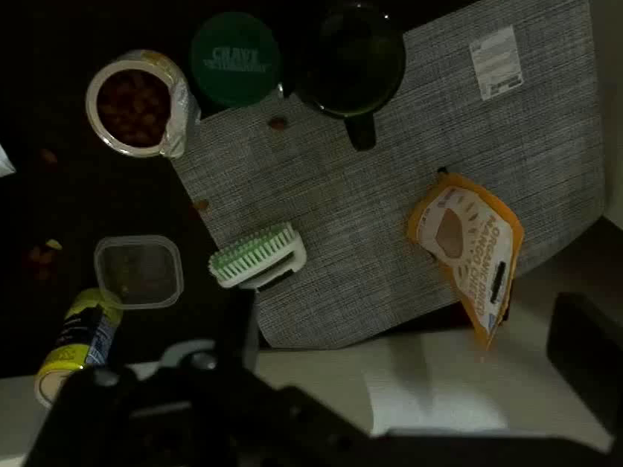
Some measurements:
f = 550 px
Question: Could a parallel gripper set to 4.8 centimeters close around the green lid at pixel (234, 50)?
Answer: No

